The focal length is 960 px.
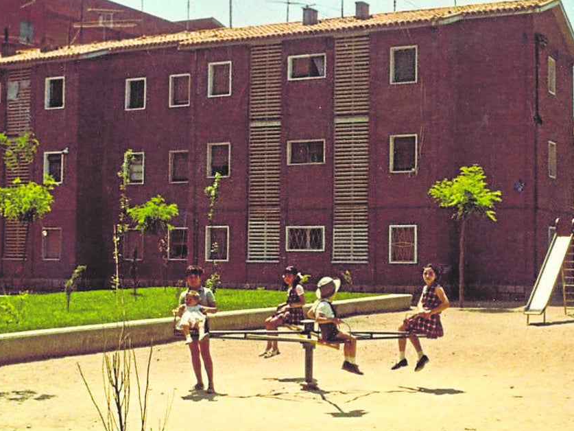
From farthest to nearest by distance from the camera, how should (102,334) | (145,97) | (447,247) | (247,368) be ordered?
(145,97)
(447,247)
(102,334)
(247,368)

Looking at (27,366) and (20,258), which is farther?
(20,258)

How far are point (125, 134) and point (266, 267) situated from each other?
9570mm

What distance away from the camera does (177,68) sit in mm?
40444

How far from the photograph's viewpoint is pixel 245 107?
38.0m

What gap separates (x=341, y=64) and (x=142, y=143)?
33.1ft

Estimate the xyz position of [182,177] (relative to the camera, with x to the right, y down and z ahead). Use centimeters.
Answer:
(-443, -161, 4065)

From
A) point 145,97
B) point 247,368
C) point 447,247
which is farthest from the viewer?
point 145,97

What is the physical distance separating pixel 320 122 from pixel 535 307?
1473cm

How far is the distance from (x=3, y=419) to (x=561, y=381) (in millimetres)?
7727

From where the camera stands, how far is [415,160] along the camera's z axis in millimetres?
34722

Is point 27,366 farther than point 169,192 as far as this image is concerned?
No

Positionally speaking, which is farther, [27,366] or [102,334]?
[102,334]

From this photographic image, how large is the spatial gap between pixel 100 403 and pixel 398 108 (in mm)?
24900

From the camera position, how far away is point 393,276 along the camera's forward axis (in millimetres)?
34630

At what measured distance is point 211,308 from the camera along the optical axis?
1316 cm

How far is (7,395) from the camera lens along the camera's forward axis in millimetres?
12778

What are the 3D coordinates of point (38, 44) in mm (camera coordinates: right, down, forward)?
(-16682, -11502, 64779)

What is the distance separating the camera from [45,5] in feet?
217

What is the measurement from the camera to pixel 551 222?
36.8 metres

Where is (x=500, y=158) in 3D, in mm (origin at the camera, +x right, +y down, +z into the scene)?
(7754, -2076, 34632)

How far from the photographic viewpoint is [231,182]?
3820 cm

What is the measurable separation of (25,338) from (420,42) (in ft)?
73.0
